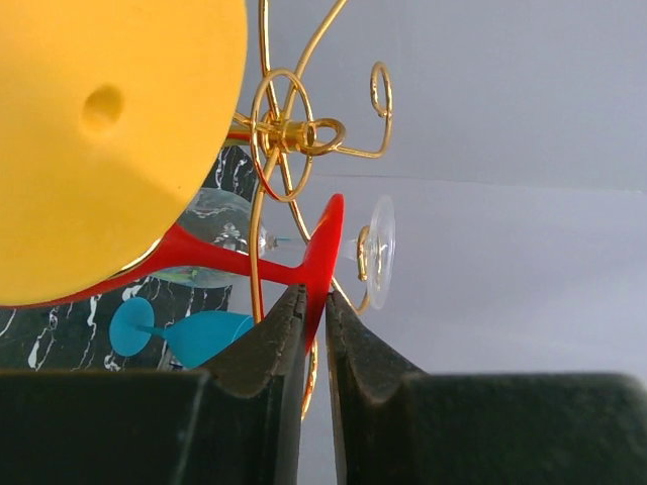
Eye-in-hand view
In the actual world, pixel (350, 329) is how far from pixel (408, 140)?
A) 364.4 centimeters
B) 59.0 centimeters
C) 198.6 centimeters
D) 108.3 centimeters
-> B
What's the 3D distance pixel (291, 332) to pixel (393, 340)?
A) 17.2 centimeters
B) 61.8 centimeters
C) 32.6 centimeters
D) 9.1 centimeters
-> B
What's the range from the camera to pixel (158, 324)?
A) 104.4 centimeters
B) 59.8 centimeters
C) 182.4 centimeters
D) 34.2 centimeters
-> B
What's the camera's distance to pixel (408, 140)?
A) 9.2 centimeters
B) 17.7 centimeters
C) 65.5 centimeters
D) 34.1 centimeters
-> C
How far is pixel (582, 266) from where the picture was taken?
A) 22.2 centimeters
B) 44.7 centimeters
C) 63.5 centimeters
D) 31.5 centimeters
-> C
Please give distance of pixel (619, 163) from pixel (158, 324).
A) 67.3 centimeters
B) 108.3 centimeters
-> A
